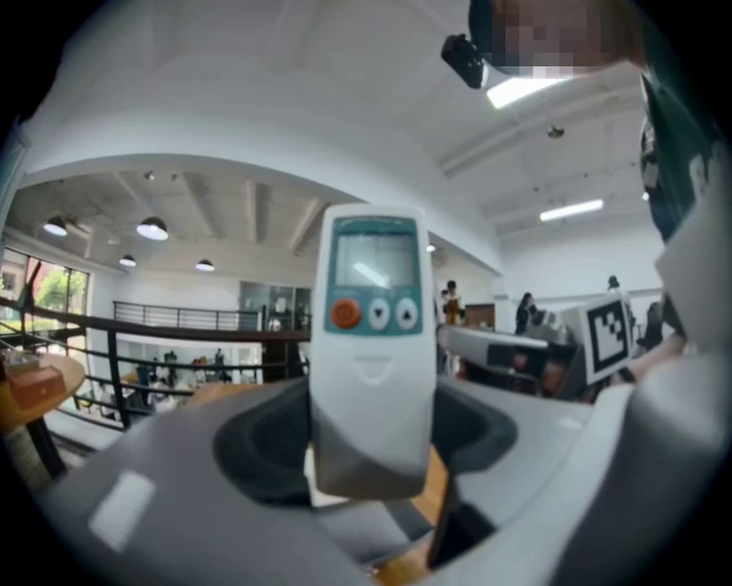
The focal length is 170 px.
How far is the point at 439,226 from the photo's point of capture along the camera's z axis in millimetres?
2198

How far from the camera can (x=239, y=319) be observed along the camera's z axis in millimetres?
5509

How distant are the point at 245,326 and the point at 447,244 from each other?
22.578 feet

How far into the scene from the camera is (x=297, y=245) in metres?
5.822

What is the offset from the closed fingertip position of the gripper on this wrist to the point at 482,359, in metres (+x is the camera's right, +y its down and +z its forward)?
(0.094, 0.005, 0.021)

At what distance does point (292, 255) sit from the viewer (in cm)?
663.4

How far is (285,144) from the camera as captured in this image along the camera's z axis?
1107 mm

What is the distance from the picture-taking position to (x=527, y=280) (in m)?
3.449

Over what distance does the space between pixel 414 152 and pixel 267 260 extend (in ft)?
19.964

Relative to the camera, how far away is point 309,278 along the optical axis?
712.1cm

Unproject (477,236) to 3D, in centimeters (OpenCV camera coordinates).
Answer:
(216.8, -114.2, 294.9)

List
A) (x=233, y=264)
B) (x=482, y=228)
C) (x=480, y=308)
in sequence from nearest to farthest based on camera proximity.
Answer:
(x=482, y=228) → (x=480, y=308) → (x=233, y=264)

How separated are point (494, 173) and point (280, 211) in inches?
194.88

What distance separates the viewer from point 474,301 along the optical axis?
4790 millimetres

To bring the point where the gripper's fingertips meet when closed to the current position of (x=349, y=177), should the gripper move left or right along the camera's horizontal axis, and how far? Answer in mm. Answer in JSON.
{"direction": "left", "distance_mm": 172}

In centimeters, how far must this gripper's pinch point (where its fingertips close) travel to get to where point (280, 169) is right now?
157.1

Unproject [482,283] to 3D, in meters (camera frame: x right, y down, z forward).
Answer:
(3.468, -0.339, 4.625)

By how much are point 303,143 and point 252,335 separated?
1641mm

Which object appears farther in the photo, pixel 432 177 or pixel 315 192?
pixel 432 177

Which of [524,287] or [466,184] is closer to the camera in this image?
[466,184]

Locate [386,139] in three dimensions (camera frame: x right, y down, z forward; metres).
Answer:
(0.247, -2.010, 1.772)

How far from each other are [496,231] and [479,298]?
1.980 m

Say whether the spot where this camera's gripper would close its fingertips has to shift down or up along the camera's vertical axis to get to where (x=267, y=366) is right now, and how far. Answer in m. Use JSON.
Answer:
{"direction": "down", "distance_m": 0.449}

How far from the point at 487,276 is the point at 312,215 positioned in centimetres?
518.6

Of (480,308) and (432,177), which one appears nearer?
(432,177)

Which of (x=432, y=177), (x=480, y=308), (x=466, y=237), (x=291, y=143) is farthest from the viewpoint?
(x=480, y=308)

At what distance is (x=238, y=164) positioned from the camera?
3.054 ft
